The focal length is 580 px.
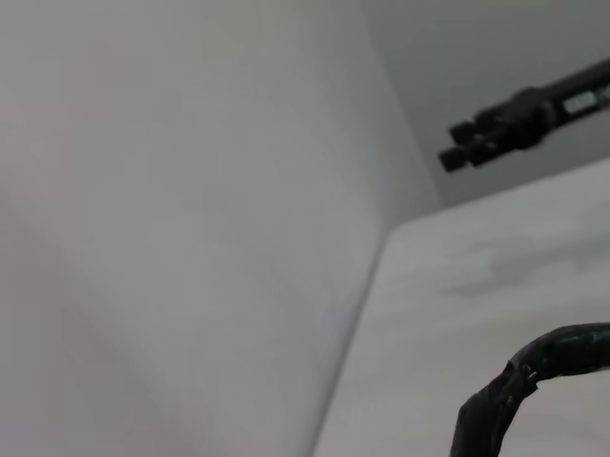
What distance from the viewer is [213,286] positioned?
45.5 cm

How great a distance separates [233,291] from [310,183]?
0.209 meters

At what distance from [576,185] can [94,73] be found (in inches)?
21.04

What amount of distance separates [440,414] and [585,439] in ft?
0.357

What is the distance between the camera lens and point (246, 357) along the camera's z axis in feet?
1.543

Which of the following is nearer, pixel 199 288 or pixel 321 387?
pixel 199 288

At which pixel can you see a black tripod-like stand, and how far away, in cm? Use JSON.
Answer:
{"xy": [519, 123], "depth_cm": 49.9}

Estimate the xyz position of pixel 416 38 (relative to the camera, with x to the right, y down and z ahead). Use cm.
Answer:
(17.9, -29.4, 89.1)

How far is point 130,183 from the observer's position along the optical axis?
40.0cm

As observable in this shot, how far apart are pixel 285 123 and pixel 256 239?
0.529ft

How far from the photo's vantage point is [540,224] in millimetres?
633

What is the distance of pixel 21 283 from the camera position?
309 mm

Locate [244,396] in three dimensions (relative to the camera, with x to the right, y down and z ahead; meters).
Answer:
(-0.042, 0.130, 0.456)

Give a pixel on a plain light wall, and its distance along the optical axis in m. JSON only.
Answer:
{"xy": [172, 210], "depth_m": 0.433}

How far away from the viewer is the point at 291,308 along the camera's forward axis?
0.548m

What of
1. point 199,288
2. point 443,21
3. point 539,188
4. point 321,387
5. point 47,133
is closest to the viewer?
point 47,133

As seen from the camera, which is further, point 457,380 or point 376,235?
point 376,235

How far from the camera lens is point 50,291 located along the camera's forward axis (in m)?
0.324

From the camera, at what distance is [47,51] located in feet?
1.168
